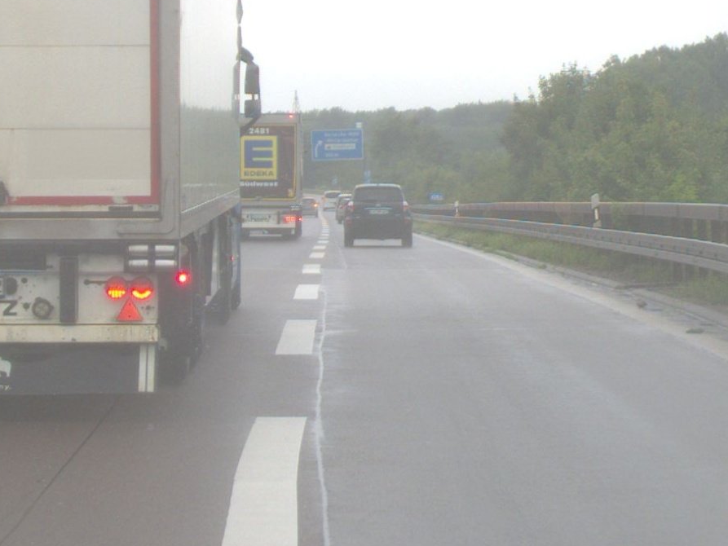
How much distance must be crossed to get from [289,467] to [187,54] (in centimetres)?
231

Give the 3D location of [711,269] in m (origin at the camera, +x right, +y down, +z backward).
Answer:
(4.61, -0.06, -37.28)

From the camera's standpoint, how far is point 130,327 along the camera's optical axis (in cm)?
1534

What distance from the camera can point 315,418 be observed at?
15429 mm

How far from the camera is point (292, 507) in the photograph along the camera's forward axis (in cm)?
1251

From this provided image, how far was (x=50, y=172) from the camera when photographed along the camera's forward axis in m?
15.3

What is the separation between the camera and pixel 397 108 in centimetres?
1546

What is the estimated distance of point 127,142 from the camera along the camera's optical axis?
15325 millimetres

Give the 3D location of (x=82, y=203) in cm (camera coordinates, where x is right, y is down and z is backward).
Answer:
(-155, -38, -1540)

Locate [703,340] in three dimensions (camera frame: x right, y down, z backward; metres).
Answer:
(3.09, 0.61, -25.56)

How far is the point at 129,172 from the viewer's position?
604 inches

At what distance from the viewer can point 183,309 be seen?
1777cm

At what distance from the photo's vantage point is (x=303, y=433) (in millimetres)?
16076
